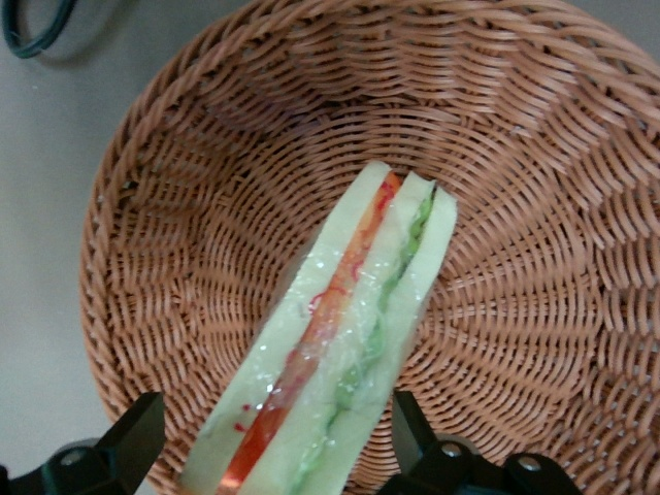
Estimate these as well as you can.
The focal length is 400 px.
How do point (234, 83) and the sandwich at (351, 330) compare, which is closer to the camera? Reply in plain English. Of the two, point (234, 83) and the sandwich at (351, 330), the one nearest the camera is the sandwich at (351, 330).
